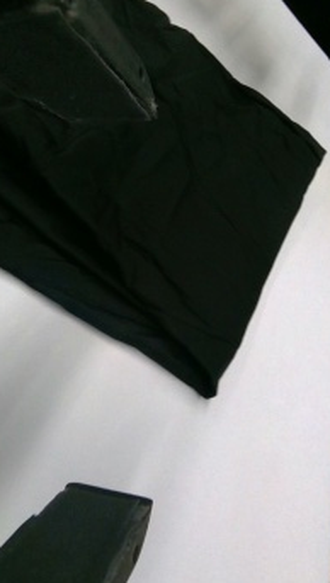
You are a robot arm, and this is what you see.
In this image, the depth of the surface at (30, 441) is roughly 15.4 centimetres.
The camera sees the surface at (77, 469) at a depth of 16.0 centimetres.
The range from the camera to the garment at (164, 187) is 22.4 centimetres.
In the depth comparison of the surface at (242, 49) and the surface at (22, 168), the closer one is the surface at (22, 168).
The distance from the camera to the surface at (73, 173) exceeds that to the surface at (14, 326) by 2.9 centimetres.
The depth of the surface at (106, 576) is 6.5 centimetres.
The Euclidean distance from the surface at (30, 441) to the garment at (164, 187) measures 15.3 centimetres.
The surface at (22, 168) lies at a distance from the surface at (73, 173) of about 2.6 centimetres.
